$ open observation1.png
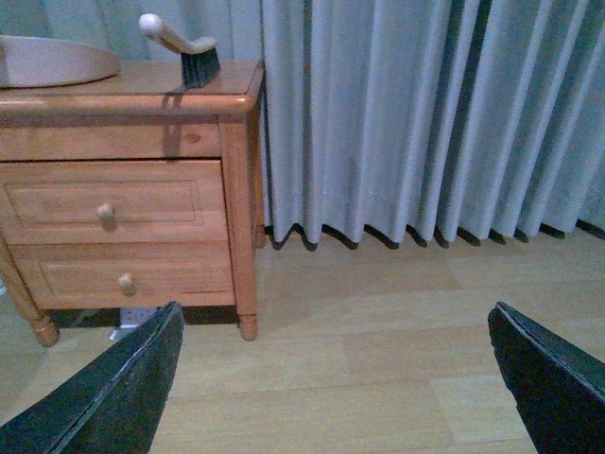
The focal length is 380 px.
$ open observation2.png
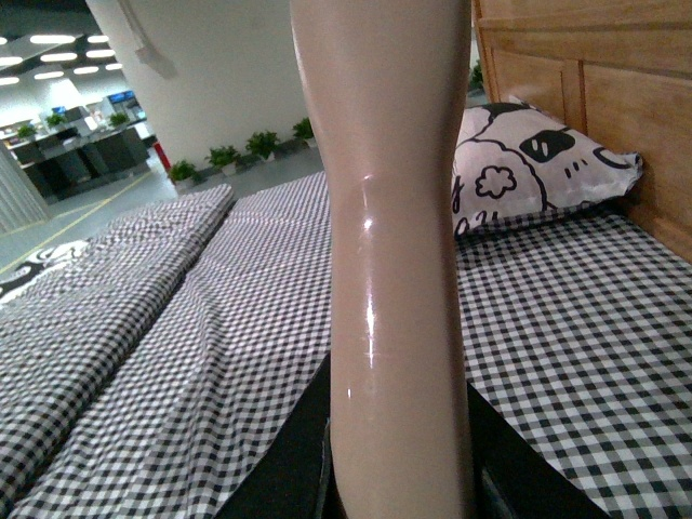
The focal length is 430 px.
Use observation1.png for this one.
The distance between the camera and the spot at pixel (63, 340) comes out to 787 millimeters.
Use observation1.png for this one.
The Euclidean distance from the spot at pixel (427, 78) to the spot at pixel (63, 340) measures 966 millimeters.
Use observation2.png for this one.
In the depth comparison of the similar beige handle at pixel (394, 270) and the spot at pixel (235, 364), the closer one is the similar beige handle at pixel (394, 270).
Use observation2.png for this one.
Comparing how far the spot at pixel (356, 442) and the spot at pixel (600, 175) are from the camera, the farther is the spot at pixel (600, 175).
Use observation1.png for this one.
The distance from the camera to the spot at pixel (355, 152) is 921 millimeters.
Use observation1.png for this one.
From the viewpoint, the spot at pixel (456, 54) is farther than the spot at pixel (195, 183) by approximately 217 millimeters.
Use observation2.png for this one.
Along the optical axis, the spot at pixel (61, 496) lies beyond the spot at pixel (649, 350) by 94 millimeters.
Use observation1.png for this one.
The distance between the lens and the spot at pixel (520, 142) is 924 millimeters.
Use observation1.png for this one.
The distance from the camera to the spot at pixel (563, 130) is 908 millimeters.
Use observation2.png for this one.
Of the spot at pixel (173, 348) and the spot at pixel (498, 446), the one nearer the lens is the spot at pixel (498, 446).
